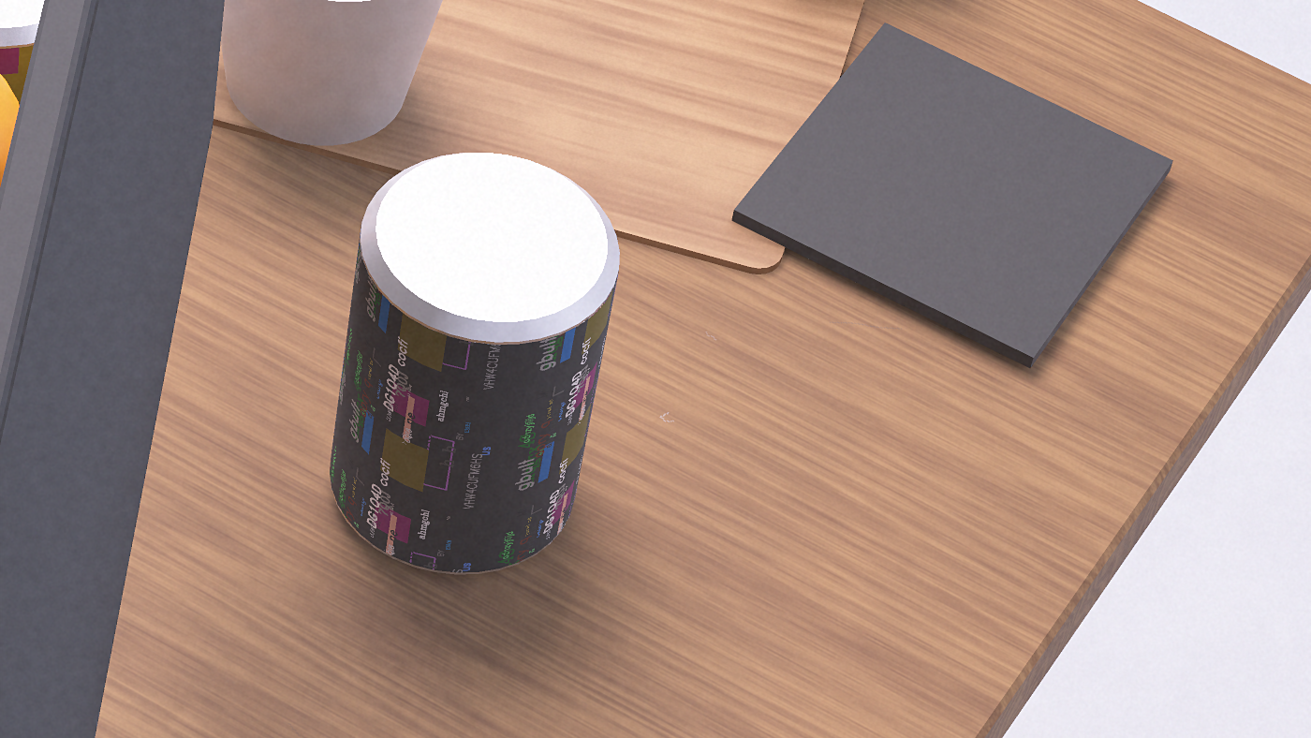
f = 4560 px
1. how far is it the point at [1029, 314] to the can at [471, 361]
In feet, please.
0.8 feet
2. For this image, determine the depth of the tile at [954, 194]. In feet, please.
4.8 feet
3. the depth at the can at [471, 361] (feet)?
4.2 feet
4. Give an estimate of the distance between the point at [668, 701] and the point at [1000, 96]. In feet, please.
0.9 feet
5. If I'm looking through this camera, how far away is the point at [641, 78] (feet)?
4.9 feet
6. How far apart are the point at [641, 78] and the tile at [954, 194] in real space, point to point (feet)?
0.4 feet
